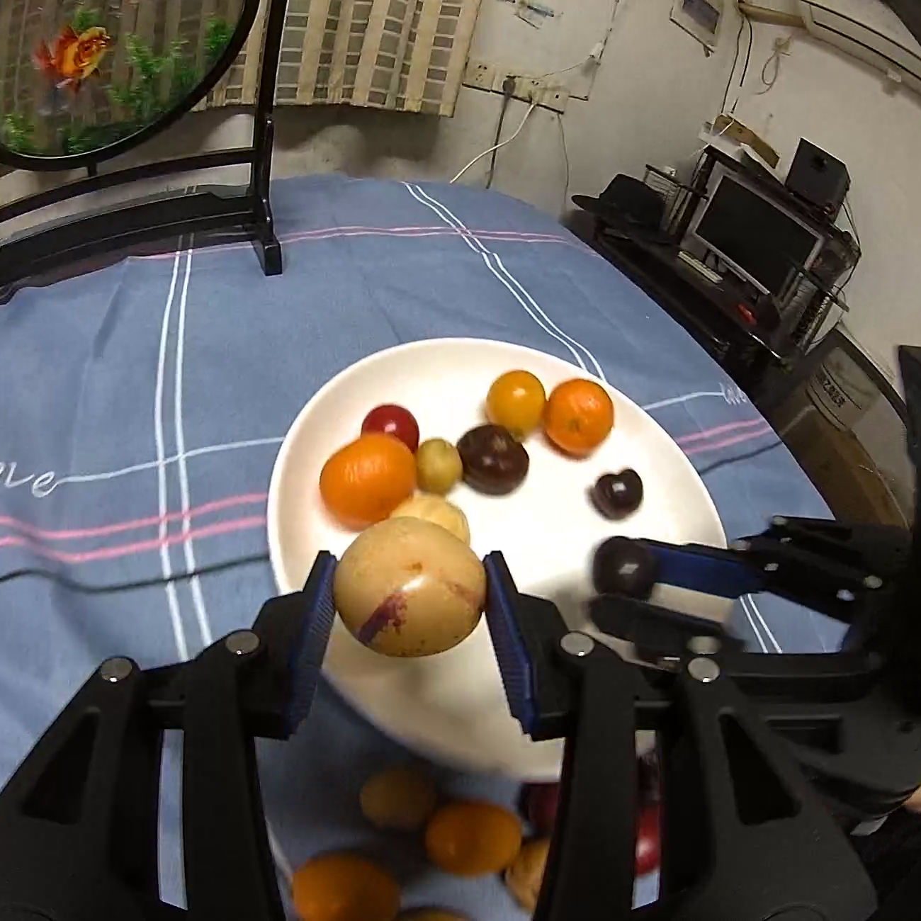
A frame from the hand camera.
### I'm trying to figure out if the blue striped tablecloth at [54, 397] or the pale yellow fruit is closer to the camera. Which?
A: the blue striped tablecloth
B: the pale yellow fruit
B

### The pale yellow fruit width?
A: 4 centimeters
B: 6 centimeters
A

